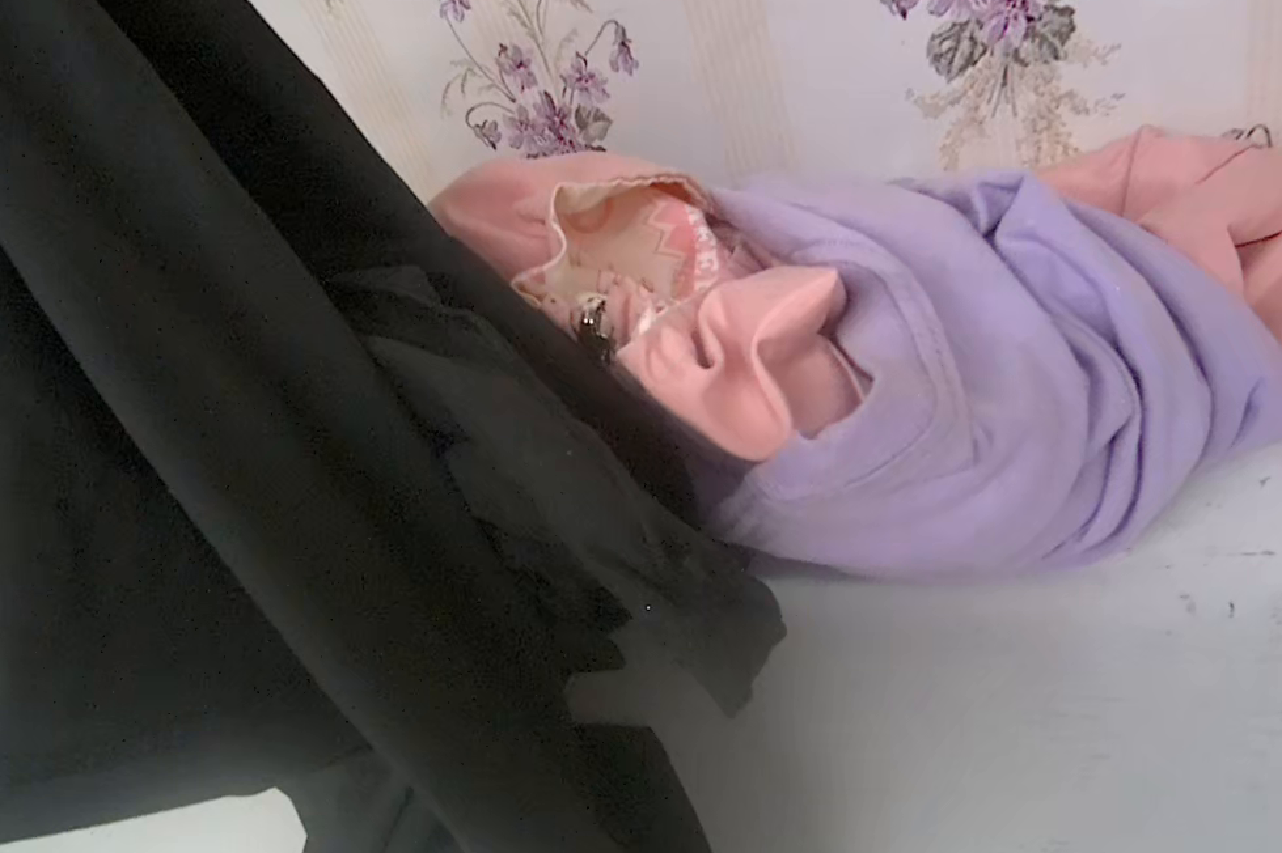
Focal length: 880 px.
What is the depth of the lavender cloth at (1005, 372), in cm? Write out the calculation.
Physical span ≈ 13.8 cm
Edge pixels: (999, 173), (1011, 572)
Apparent span = √((1011 - 999)² + (572 - 173)²) = 399 px
Distance from the camera = focal length · physical span / apparent span = 880 · 13.8 / 399 = 30.4 cm
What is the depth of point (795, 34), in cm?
42.6
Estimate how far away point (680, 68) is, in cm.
45.5
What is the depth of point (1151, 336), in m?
0.289
